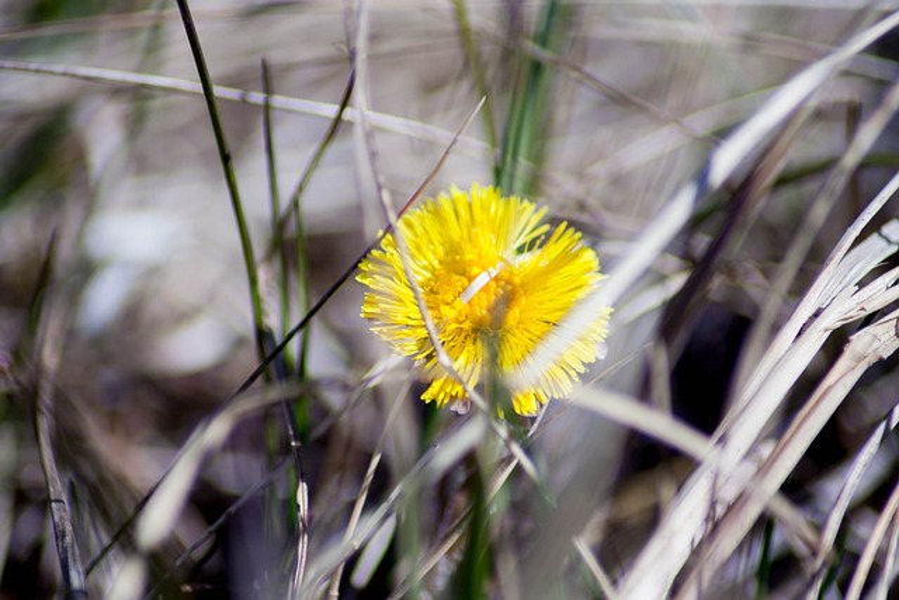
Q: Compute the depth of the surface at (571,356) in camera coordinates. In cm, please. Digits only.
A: 10.4
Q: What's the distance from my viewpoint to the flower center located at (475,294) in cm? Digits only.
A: 10.6
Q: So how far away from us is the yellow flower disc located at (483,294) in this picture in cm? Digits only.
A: 10.6
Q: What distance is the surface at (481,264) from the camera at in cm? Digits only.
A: 10.9
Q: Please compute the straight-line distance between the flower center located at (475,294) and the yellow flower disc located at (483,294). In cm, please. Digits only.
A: 0.1
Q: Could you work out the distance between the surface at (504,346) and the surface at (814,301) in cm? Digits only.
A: 3.2
